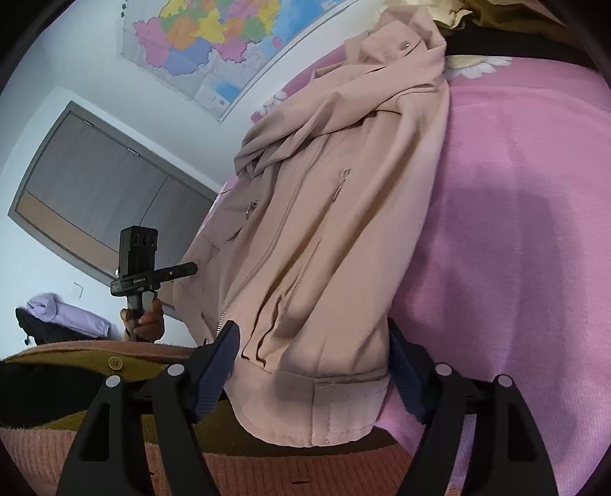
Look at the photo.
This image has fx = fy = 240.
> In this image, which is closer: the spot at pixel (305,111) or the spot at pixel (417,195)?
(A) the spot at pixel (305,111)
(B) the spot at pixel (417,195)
(B) the spot at pixel (417,195)
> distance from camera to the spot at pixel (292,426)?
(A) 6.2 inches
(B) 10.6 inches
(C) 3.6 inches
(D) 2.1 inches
(C) 3.6 inches
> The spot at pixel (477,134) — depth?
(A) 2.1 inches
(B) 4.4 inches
(B) 4.4 inches
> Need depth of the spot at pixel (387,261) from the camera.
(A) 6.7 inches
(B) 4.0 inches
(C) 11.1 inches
(B) 4.0 inches
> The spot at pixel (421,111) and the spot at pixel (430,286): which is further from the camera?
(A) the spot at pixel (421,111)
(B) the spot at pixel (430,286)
(A) the spot at pixel (421,111)
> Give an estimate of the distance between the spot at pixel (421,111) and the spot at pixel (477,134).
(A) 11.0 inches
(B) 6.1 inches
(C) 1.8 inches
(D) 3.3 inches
(C) 1.8 inches
